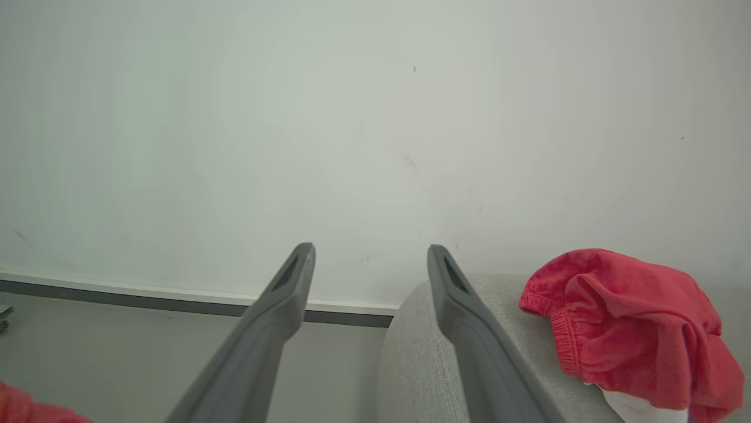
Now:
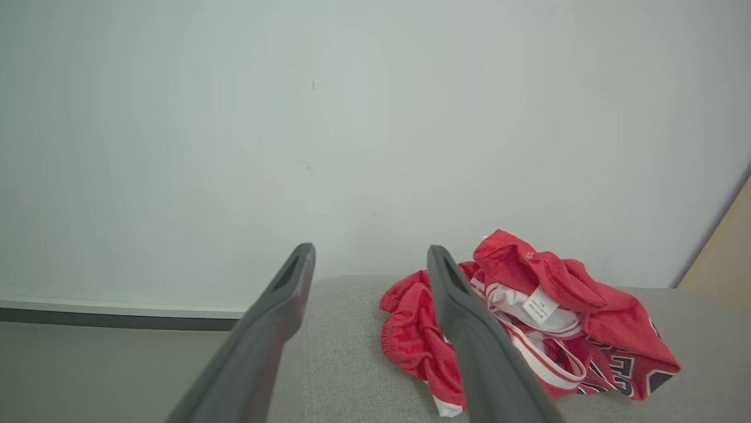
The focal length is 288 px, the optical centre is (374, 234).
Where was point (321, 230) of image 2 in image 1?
[421, 224]
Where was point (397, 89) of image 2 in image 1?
[508, 63]
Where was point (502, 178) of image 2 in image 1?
[636, 156]
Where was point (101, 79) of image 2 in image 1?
[219, 89]
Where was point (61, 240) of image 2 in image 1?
[191, 239]
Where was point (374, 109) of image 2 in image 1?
[482, 89]
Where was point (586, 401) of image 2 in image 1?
out of view
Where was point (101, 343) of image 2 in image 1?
[224, 331]
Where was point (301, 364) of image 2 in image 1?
[434, 371]
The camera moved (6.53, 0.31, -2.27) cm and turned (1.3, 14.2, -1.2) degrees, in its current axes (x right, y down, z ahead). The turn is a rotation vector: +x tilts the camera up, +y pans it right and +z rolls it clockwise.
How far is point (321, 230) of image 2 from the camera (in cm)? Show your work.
Same point in image 1: (421, 224)
Lens distortion: small
Without the rotation = (421, 224) rotated by (-1.3, -14.2, 1.2) degrees = (349, 231)
Parallax in x = 349 − 321 = 28 px
Pixels from centre = 349 − 374 = -25 px
Depth = (focal length × move right − pixels from centre × move ahead) / parallax = (288 × 6.53 − (-25) × (-2.27)) / 28 = (1880.64 − 56.75) / 28 = 1823.89 / 28 = 65.1 cm
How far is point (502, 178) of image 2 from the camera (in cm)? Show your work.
Same point in image 1: (636, 156)
Lens distortion: too large to triangulate
Depth ≈ 68.8 cm
